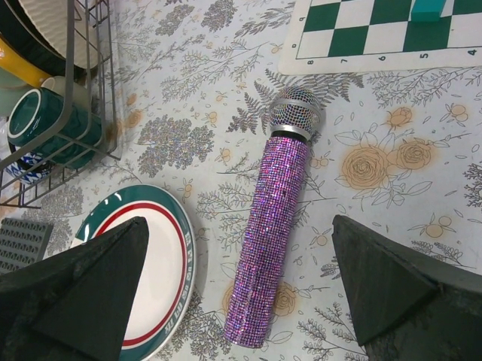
The gap between the jaw tips and the green-rimmed plate located at (141, 201) is about 10.7in.
